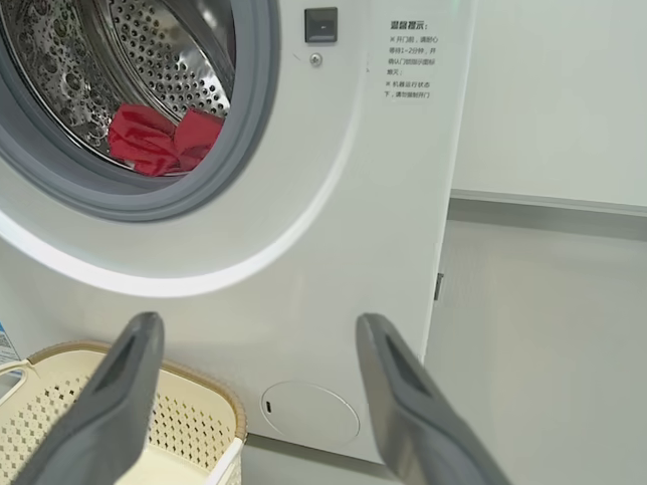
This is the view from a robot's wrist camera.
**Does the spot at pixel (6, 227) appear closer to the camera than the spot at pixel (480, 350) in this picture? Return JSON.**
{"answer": true}

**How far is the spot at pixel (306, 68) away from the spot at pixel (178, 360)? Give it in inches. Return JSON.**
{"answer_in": 12.7}

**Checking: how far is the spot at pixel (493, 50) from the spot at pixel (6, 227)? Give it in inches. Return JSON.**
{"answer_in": 31.0}

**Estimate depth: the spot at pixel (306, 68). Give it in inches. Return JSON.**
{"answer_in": 14.3}

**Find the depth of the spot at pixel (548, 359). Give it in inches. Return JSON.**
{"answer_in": 28.9}

